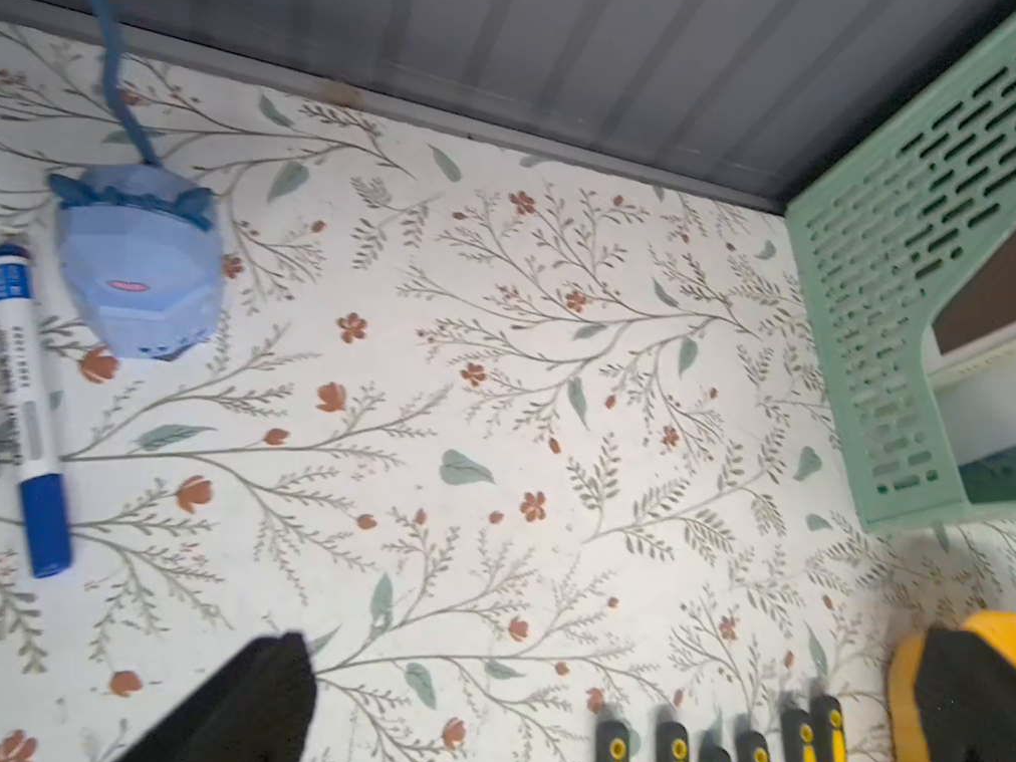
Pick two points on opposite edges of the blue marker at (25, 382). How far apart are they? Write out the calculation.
True size: about 14.2 cm
Edges: (5, 242), (54, 574)
Size in the image = sqrt((54 - 5)^2 + (574 - 242)^2) = 336 px
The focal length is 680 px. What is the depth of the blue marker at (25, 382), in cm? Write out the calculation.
Depth = focal length * true size / size in the image = 680 * 14.2 / 336 = 28.7 cm
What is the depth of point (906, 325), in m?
0.469
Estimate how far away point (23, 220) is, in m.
0.328
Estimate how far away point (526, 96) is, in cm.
49.2
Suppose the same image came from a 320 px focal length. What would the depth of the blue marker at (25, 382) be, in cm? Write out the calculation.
Depth = focal length * true size / size in the image = 320 * 14.2 / 336 = 13.5 cm
